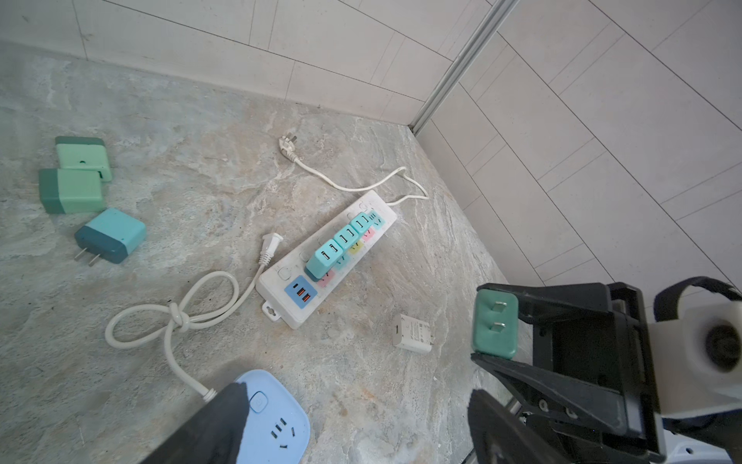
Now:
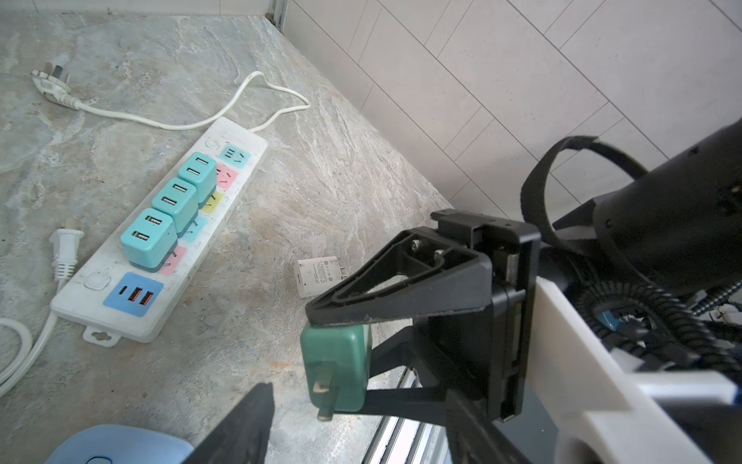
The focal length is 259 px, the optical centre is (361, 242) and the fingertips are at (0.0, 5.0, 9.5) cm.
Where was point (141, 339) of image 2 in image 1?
[293, 324]
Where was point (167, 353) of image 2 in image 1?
[301, 343]
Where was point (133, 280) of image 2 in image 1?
[302, 282]
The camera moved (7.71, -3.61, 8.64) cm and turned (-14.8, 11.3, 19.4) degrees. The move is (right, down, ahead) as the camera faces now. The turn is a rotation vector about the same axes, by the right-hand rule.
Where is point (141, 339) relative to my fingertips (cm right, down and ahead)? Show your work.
In image 1: (293, 324)
Lens distortion: small
Corrected for the turn = (293, 324) rotated by (14.8, -11.3, -19.4) degrees = (262, 285)
Disparity in x = 262 - 141 = 121 px
Pixels from centre = 262 - 361 = -99 px
Depth = (focal length × move right - pixels from centre × move ahead) / disparity = (259 × 7.71 - (-99) × 8.64) / 121 = (1996.89 - (-855.36)) / 121 = 2852.25 / 121 = 23.6 cm
Right of the camera ≈ -20.0 cm
Down from the camera ≈ 8.2 cm
Offset = (right, down, depth) - fingertips = (-20.0, 8.2, 23.6) - (0.0, 5.0, 9.5) = (-20.0, 3.2, 14.1) cm
Would the fingertips close on that exact spot? no
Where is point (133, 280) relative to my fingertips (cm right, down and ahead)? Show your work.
In image 1: (302, 282)
Lens distortion: small
Corrected for the turn = (302, 282) rotated by (14.8, -11.3, -19.4) degrees = (254, 243)
Disparity in x = 254 - 133 = 121 px
Pixels from centre = 254 - 361 = -107 px
Depth = (focal length × move right - pixels from centre × move ahead) / disparity = (259 × 7.71 - (-107) × 8.64) / 121 = (1996.89 - (-924.48)) / 121 = 2921.37 / 121 = 24.1 cm
Right of the camera ≈ -21.1 cm
Down from the camera ≈ 3.3 cm
Offset = (right, down, depth) - fingertips = (-21.1, 3.3, 24.1) - (0.0, 5.0, 9.5) = (-21.1, -1.7, 14.6) cm
Would the fingertips close on that exact spot? no
